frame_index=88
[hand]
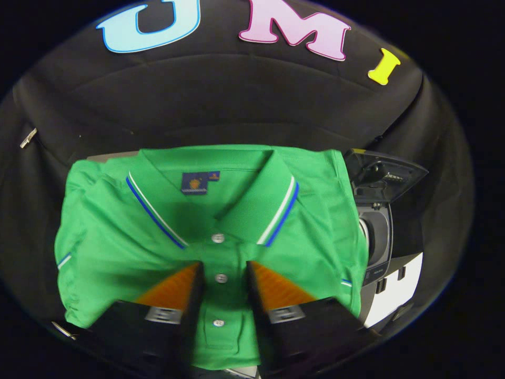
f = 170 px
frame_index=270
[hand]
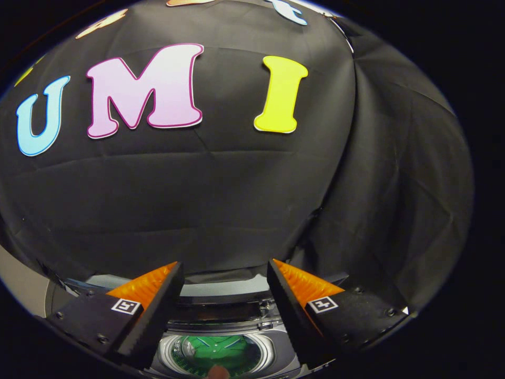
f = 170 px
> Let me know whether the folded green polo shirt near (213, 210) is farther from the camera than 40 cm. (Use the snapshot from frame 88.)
no
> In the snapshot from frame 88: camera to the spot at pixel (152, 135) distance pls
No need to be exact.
64 cm from the camera.
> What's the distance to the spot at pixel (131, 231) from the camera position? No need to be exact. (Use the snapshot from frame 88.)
About 18 cm.
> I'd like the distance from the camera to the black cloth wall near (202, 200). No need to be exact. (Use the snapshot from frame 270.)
I'd estimate 61 cm.
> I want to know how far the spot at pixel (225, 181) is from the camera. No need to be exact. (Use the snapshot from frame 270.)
Somewhere near 60 cm.
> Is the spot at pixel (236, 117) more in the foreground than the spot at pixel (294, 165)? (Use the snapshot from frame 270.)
yes
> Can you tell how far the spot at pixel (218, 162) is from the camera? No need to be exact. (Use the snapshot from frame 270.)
I'd estimate 55 cm.
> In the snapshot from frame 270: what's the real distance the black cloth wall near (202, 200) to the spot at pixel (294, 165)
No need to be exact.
Best guess: 39 cm.
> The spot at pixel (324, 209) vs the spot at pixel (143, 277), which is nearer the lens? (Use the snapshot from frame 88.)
The spot at pixel (143, 277) is nearer.
